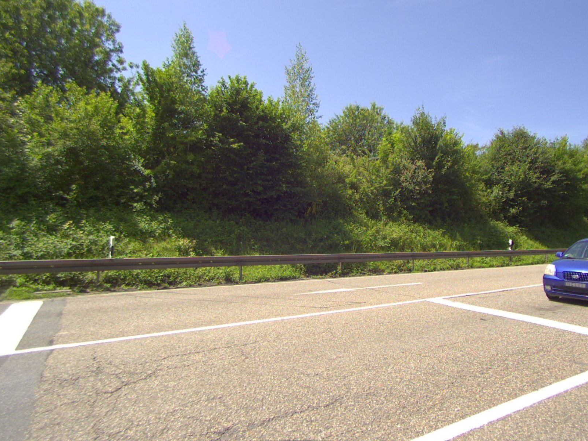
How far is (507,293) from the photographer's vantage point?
8.86 metres

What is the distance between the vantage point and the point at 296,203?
16.6 meters

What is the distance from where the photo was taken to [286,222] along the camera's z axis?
51.3 ft

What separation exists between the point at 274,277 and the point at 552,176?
24.8 meters

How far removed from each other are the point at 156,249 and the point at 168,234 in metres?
1.12

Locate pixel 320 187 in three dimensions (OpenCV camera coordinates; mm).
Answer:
(1433, -1689, 19587)

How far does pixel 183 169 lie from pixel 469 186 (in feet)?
55.9

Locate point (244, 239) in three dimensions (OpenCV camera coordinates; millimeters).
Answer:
(-1922, 723, 14018)

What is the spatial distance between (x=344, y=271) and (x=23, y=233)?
1065 centimetres

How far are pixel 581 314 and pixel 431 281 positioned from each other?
458 cm

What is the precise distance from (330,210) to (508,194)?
15.7m

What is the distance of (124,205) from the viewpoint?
1375 cm

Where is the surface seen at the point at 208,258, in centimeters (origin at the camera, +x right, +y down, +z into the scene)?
(-258, 110, 1101)

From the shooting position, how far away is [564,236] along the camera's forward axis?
2794 centimetres

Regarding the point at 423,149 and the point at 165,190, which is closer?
the point at 165,190

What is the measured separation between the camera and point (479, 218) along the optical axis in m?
23.6

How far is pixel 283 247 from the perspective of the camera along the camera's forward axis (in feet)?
47.4

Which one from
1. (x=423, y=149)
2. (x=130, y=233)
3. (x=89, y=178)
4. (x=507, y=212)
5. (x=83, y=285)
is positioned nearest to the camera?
(x=83, y=285)

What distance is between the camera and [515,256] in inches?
816

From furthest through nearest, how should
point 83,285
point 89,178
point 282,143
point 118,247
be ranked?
point 282,143
point 89,178
point 118,247
point 83,285

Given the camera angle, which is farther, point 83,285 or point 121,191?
point 121,191

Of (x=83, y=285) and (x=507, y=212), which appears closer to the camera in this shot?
(x=83, y=285)

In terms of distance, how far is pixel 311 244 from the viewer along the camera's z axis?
15.1 m
